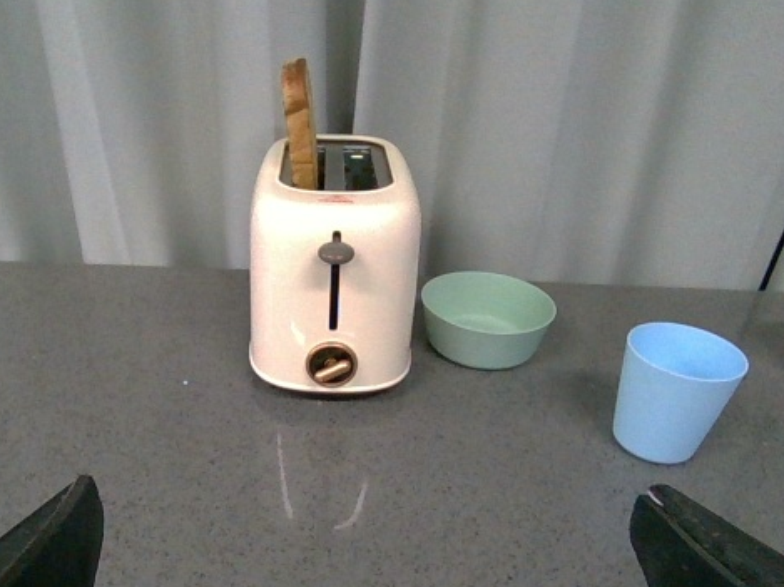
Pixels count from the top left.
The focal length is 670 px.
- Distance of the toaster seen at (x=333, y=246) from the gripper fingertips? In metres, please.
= 0.365
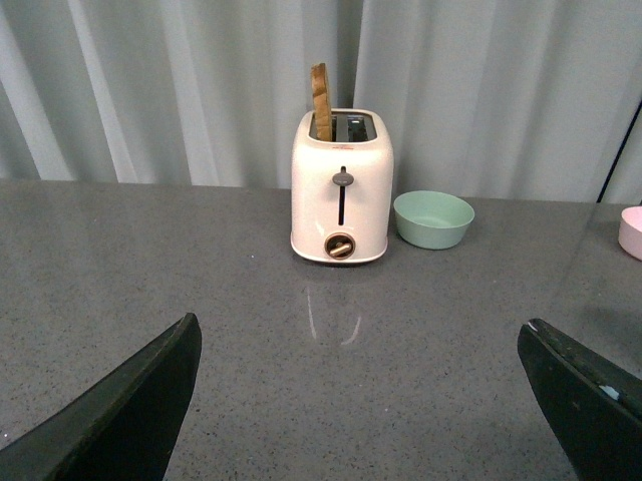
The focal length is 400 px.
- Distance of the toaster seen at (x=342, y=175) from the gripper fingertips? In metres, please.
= 0.364
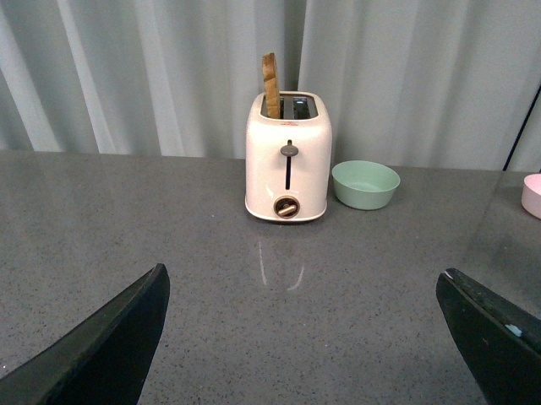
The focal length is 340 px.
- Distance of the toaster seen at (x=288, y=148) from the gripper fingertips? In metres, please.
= 0.363
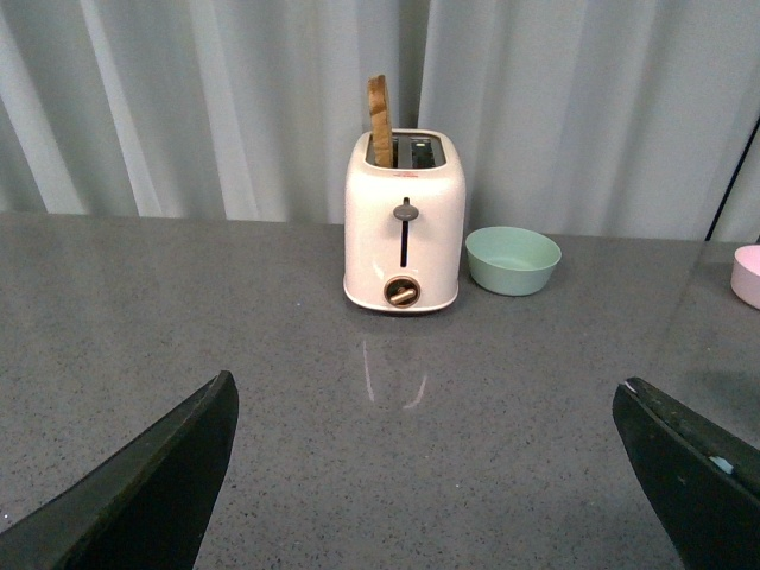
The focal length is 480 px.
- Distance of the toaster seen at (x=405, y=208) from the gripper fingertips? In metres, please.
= 0.361
